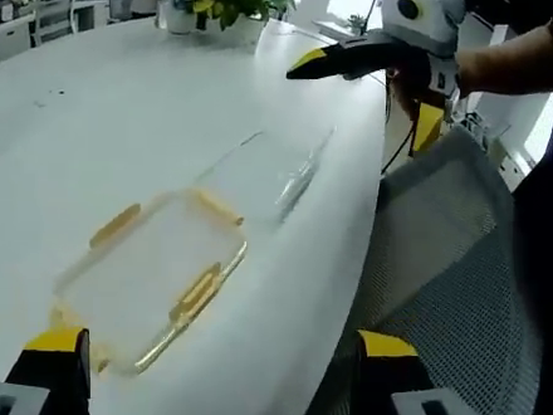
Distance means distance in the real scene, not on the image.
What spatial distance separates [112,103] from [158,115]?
0.098 m

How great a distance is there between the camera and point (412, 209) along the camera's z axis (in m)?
0.360

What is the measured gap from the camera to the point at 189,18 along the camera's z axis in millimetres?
757

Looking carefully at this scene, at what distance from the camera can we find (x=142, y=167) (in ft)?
0.952

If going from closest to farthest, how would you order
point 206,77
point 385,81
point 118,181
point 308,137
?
point 118,181
point 308,137
point 206,77
point 385,81

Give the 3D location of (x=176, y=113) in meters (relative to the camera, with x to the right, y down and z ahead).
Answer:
(-0.157, -0.154, 0.392)

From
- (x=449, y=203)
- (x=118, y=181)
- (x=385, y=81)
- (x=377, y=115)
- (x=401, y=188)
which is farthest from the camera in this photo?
(x=385, y=81)

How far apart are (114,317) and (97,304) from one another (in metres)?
0.020

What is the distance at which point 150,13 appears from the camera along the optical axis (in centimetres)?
114.7

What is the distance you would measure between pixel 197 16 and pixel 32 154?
32.77 inches

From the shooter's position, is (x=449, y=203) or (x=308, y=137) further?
(x=308, y=137)

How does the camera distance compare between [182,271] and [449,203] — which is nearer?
[182,271]

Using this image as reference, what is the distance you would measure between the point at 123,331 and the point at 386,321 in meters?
0.244

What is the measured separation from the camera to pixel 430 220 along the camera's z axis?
31.6 cm

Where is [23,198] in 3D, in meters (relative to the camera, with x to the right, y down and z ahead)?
(-0.288, -0.012, 0.203)

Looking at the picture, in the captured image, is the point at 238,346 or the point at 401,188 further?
the point at 401,188

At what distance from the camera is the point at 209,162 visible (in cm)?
33.0

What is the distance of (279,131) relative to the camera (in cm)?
43.3

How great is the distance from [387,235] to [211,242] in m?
0.247

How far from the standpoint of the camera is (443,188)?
13.14 inches

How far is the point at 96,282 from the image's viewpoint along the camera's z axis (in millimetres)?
185

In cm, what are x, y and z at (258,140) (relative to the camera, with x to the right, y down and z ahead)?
(-2.6, -10.2, 39.6)

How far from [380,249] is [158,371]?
0.975 feet
